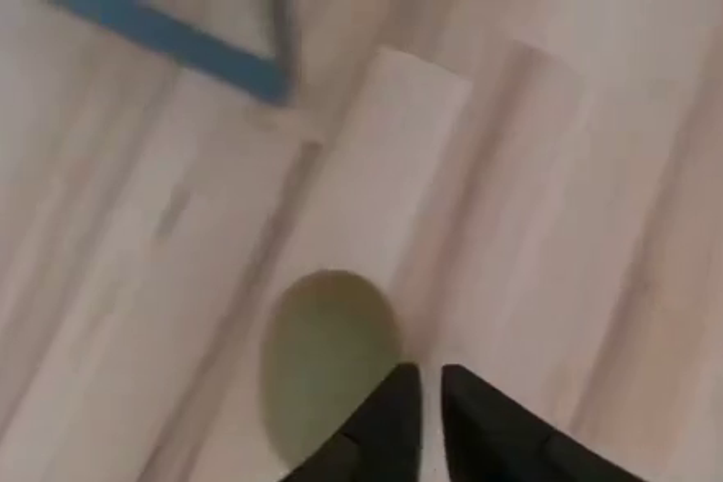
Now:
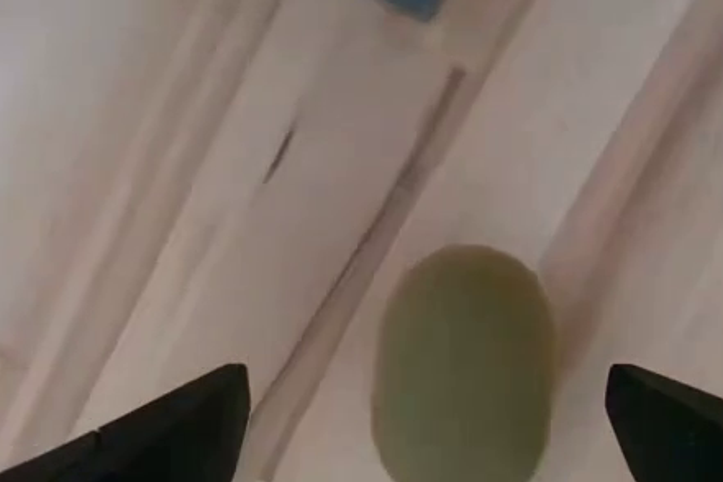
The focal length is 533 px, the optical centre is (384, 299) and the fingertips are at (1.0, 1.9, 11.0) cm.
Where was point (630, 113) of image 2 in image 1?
[441, 168]
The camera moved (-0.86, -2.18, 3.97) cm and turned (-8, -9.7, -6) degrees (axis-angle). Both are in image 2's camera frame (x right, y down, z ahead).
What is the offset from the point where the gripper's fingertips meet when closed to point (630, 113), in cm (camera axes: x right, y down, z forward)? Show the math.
Same point in image 1: (441, 168)
Lens distortion: small
Corrected for the turn = (441, 168) rotated by (8, 9.7, 6) degrees = (559, 92)
Disparity in x = 559 − 630 = -71 px
Pixels from centre = 559 − 384 = 175 px
Depth = (focal length × move right − pixels from centre × move ahead) / disparity = (533 × (-0.86) − 175 × 3.97) / (-71) = (-458.38 − 694.75) / (-71) = -1153.13 / (-71) = 16.2 cm
Right of the camera = (x − centre x) × depth / focal length = (630 − 384) × 16.2 / 533 = 7.5 cm
Down from the camera = (y − centre y) × depth / focal length = (113 − 299) × 16.2 / 533 = -5.7 cm
Offset = (right, down, depth) − fingertips = (7.5, -5.7, 16.2) − (1.0, 1.9, 11.0) = (6.5, -7.6, 5.2) cm
Between the fingers? no
